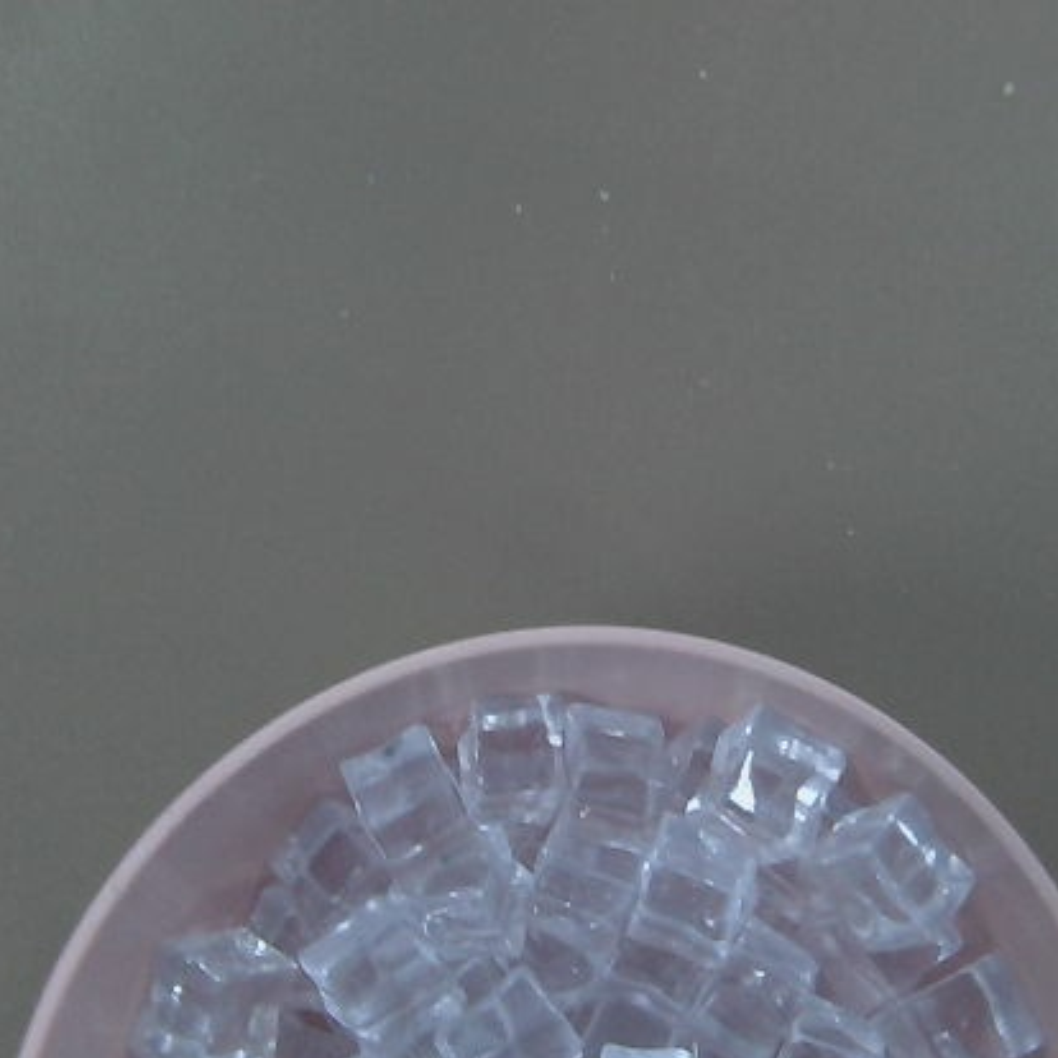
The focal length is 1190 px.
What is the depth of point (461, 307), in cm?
33.4
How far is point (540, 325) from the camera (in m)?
0.335
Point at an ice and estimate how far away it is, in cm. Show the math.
Location: (208, 1023)
Endpoints: (154, 970), (274, 1043)
Apparent size = √((274 - 154)² + (1043 - 970)²) = 140 px
True size ≈ 2.9 cm
Distance = focal length × true size / apparent size = 1190 × 2.9 / 140 = 24.6 cm
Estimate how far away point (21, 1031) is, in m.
0.293
